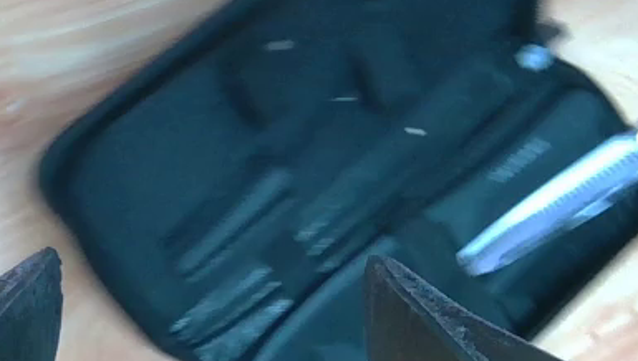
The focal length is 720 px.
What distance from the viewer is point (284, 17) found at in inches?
9.89

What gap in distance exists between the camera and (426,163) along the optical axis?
318 millimetres

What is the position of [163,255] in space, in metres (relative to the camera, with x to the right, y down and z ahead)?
(-0.058, 0.028, 0.259)

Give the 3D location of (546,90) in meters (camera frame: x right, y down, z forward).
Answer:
(0.100, -0.041, 0.339)

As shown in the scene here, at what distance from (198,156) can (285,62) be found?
0.047m

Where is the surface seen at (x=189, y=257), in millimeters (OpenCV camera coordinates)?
(-49, 29, 266)

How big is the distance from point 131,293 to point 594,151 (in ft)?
0.724

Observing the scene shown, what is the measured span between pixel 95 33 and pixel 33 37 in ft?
0.078

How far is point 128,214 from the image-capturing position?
0.244 m

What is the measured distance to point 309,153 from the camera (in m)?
0.284

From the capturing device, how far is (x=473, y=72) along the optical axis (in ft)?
1.063

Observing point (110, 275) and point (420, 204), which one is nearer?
point (110, 275)

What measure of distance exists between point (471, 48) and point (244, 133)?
11.6 cm

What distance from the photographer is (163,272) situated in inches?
10.30

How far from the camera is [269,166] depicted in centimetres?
27.3

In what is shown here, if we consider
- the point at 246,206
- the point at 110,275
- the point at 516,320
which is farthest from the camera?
the point at 516,320

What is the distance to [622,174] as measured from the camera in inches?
13.87

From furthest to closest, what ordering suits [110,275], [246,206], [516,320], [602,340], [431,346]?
1. [602,340]
2. [516,320]
3. [246,206]
4. [110,275]
5. [431,346]

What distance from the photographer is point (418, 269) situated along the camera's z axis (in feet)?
1.032

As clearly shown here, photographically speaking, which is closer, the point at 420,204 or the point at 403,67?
the point at 403,67

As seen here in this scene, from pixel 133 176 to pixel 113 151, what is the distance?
0.042 feet
